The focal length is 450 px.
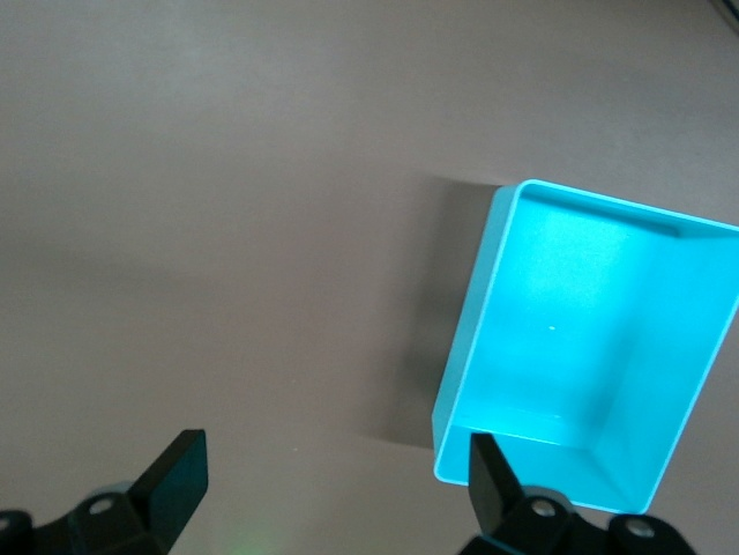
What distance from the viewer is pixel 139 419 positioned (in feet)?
1.858

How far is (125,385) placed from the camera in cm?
55.5

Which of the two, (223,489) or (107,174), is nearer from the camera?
(107,174)

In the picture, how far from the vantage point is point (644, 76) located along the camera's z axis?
0.470 m

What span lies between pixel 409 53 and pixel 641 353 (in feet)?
1.427

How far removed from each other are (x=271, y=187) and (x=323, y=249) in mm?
89

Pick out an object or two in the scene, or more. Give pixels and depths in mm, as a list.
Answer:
- bin (470,334): 454 mm

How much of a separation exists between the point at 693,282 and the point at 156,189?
596 millimetres

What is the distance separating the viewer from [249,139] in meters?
0.483

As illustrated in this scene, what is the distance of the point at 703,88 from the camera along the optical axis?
0.474 meters

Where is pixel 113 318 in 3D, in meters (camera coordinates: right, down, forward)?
(-0.310, 0.047, 0.533)

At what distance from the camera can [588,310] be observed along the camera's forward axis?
0.533 meters

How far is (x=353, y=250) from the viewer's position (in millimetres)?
514

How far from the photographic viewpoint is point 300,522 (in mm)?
607

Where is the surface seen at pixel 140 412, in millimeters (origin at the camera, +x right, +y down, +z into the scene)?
(-295, 169, 564)

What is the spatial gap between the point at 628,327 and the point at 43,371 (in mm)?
721

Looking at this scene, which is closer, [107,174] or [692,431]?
[107,174]
